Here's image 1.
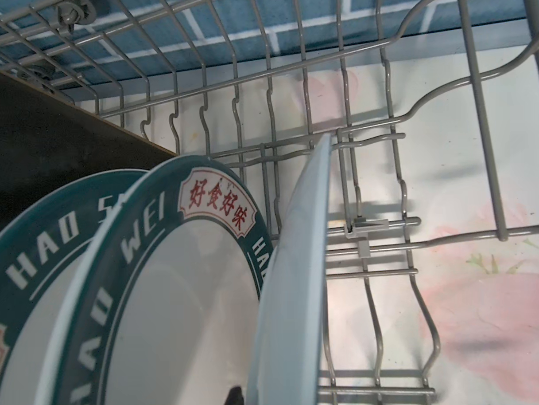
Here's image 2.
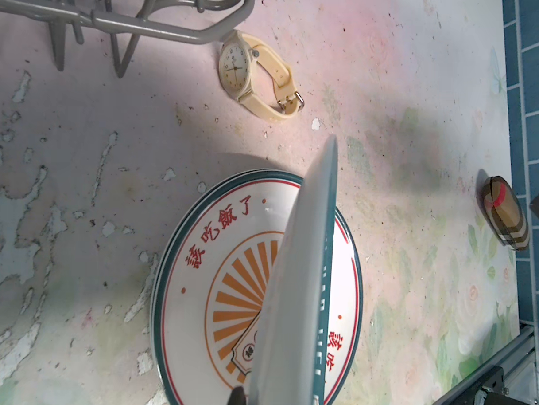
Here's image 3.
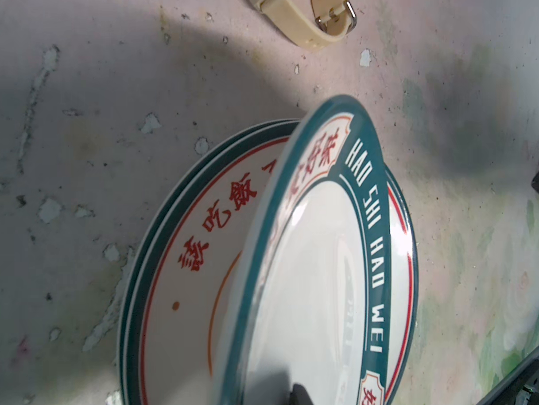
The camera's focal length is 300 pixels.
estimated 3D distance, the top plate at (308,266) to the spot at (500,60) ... 34 cm
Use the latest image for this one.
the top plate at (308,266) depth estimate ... 11 cm
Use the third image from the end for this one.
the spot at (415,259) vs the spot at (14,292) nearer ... the spot at (14,292)
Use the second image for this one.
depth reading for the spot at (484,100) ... 53 cm
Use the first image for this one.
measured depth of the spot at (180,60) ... 27 cm
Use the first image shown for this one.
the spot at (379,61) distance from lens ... 24 cm
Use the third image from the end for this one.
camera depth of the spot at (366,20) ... 24 cm
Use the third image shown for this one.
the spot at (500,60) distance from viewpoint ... 32 cm
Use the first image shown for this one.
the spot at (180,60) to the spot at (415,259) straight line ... 24 cm
